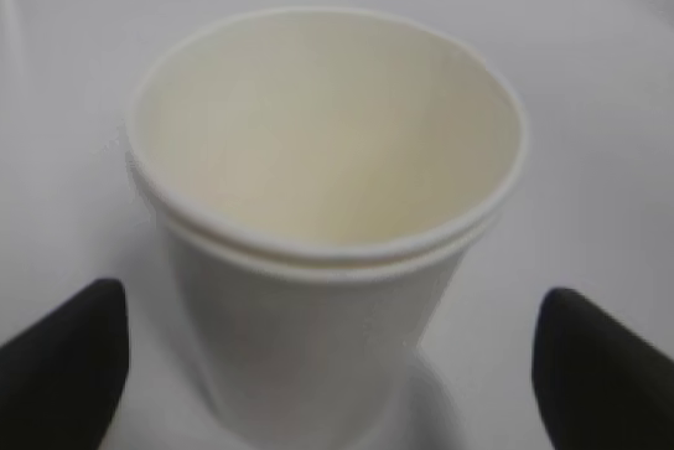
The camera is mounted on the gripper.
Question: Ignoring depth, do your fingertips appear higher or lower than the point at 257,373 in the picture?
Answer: In the picture, the fingertips appear higher than the point at 257,373.

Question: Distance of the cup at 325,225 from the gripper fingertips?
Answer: Around 5.9 cm to the cup at 325,225.

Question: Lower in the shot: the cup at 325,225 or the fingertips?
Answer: The fingertips are lower in the shot.

